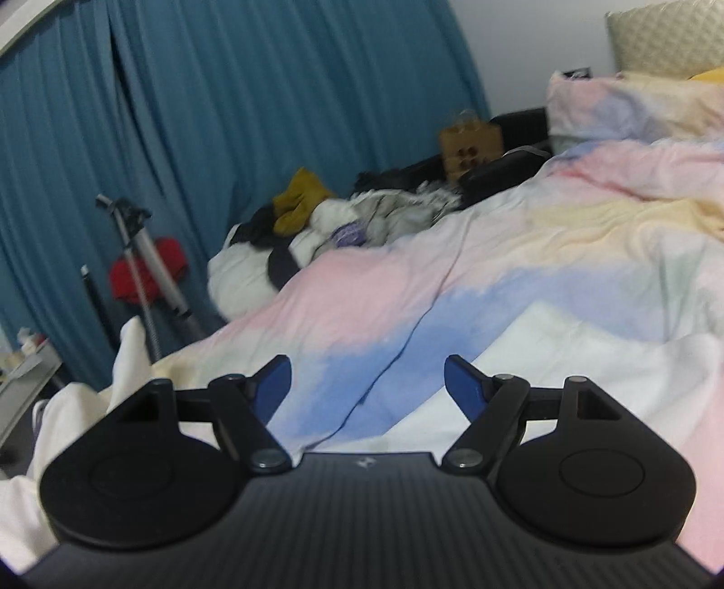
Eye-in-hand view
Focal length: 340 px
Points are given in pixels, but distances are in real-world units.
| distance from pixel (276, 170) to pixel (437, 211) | 0.78m |
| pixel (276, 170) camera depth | 1.49m |
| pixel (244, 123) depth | 1.37m |
